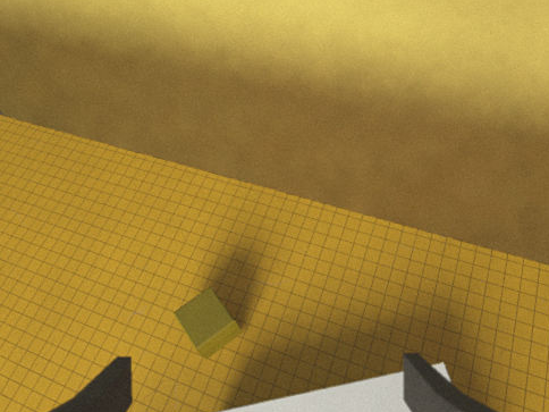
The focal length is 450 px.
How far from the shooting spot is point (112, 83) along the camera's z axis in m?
0.956

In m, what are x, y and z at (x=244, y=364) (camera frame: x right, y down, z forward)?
(-0.021, 0.111, 0.312)

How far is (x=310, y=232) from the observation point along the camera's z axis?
35.8 centimetres

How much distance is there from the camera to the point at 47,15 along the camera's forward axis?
0.838 m

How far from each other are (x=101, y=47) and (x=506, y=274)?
32.26 inches

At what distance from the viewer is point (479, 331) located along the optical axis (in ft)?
1.010

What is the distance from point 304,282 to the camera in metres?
0.338

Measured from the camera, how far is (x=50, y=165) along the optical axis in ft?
1.381

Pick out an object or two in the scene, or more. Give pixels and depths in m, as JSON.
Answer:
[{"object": "cube", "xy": [207, 322], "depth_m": 0.297}]

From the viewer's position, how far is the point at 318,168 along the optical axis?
3.108 ft

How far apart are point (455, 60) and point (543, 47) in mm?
101

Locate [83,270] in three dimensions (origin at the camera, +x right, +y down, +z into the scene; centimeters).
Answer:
(-15.7, 5.3, 36.1)

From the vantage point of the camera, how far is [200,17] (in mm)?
702
